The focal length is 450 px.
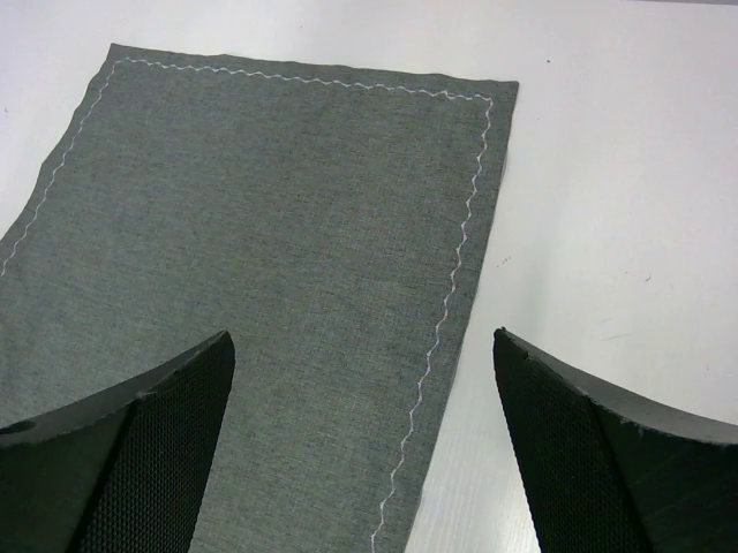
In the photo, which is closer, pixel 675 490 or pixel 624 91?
pixel 675 490

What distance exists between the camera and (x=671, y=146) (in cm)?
36.3

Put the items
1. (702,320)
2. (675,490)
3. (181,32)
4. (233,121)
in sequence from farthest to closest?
1. (181,32)
2. (233,121)
3. (702,320)
4. (675,490)

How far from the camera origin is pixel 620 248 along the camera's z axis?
0.347 metres

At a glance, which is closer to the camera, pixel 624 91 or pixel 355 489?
pixel 355 489

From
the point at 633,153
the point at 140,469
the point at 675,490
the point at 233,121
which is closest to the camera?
the point at 675,490

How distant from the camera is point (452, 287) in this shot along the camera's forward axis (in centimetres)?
36.4

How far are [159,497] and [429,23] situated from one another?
1.579 feet

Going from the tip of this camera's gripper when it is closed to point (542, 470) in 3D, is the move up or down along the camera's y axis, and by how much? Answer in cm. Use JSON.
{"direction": "down", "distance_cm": 2.6}

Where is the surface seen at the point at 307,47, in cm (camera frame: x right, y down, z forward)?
(-6.3, -24.5, 47.6)

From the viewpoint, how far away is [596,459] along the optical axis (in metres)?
0.083

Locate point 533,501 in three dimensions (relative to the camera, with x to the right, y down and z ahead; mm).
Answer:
(43, 58, 115)

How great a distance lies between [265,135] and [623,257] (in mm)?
341

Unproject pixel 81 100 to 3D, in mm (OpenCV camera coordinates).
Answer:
(-335, -207, 522)

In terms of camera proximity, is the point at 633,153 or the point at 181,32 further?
the point at 181,32

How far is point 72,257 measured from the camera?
0.453m

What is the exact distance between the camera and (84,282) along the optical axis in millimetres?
441

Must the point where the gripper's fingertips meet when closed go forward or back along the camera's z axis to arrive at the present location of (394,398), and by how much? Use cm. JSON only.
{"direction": "forward", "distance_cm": 19.9}

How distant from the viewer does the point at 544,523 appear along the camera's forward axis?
108 mm

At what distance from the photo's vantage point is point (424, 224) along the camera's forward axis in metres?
0.386

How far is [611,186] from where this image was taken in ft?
1.193

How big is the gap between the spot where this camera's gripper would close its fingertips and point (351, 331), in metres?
0.223

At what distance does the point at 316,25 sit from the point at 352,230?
25.0 centimetres

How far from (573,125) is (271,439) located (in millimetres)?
366

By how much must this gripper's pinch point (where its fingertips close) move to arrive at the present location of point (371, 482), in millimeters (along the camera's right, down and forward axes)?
(6, 131, 183)

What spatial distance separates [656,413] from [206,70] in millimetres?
537

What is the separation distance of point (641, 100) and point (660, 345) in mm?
210
